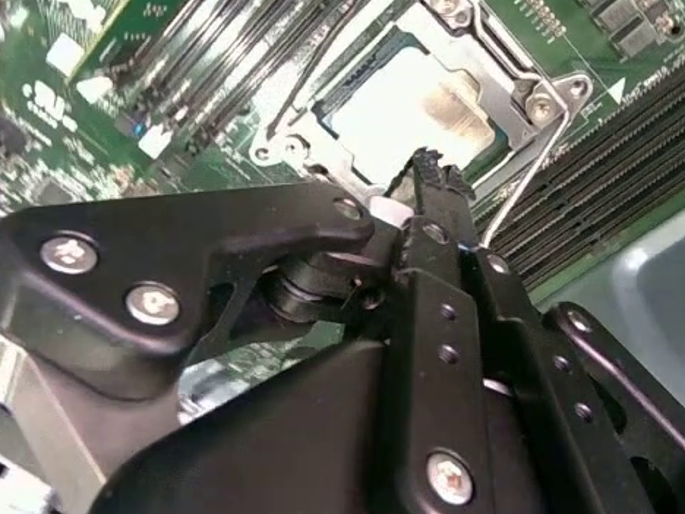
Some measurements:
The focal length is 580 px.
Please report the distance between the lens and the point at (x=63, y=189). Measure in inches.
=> ~9.0 in.
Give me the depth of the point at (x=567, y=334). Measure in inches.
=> ~4.4 in.
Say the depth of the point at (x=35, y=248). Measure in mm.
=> ~70 mm.
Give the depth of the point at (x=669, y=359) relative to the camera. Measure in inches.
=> ~6.8 in.
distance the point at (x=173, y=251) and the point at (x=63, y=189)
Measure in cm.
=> ~17.1 cm.
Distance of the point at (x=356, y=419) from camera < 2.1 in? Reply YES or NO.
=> NO.
